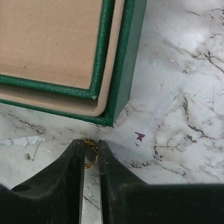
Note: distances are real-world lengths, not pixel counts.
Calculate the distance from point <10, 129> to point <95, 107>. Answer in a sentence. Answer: In the real scene, point <10, 129> and point <95, 107> are separated by 10.7 centimetres, point to point.
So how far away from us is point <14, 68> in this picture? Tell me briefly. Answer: The camera is separated from point <14, 68> by 10.0 centimetres.
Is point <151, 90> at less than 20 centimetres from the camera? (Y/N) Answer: Y
